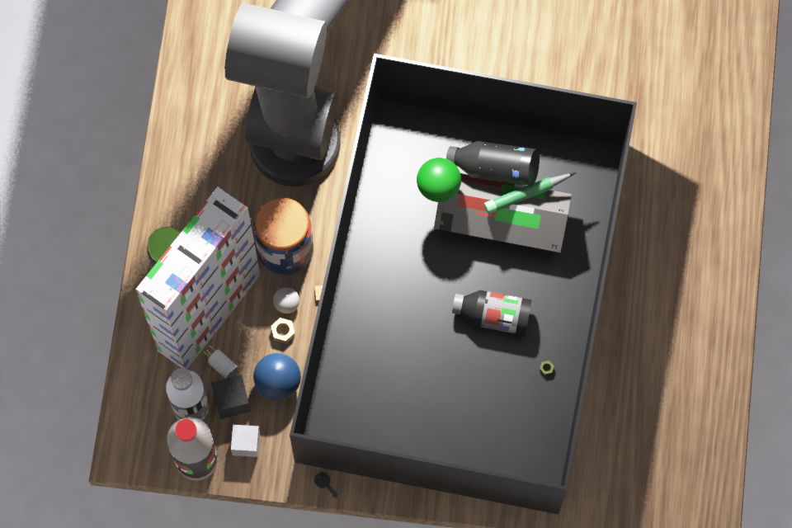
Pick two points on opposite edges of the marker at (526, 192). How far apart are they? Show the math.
Real size ≈ 15.2 cm
Edge pixels: (485, 209), (576, 172)
Apparent size = √((576 - 485)² + (209 - 172)²) = 98 px
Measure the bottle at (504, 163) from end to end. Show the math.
Real size ≈ 14.1 cm
Edge pixels: (446, 155), (538, 168)
Apparent size = √((538 - 446)² + (168 - 155)²) = 93 px
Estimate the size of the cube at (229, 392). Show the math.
Real size ≈ 5.5 cm
Edge pixels: (226, 379), (235, 415)
Apparent size = √((235 - 226)² + (415 - 379)²) = 37 px
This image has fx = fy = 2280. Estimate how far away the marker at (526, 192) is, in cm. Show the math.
Distance from the camera = focal length · real size / apparent size = 2280 · 15.2 / 98 = 353.6 cm
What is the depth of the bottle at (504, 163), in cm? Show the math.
Distance from the camera = focal length · real size / apparent size = 2280 · 14.1 / 93 = 345.7 cm
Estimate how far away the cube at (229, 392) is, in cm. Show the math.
Distance from the camera = focal length · real size / apparent size = 2280 · 5.5 / 37 = 338.9 cm
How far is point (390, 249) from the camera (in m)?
3.49
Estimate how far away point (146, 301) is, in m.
3.17
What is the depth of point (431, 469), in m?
3.26
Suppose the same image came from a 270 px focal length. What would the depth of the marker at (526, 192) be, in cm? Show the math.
Distance from the camera = focal length · real size / apparent size = 270 · 15.2 / 98 = 41.9 cm
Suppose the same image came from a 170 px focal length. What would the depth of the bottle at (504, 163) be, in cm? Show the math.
Distance from the camera = focal length · real size / apparent size = 170 · 14.1 / 93 = 25.8 cm
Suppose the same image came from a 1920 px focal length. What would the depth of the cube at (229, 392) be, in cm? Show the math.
Distance from the camera = focal length · real size / apparent size = 1920 · 5.5 / 37 = 285.4 cm
